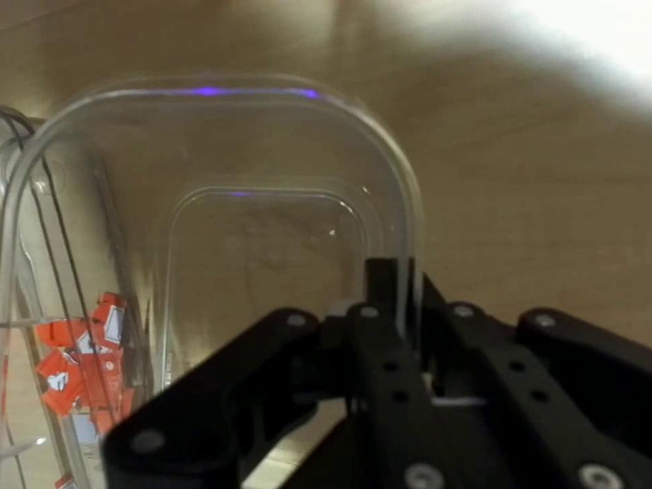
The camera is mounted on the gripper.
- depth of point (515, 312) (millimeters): 211
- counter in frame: 1
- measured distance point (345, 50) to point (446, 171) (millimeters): 68
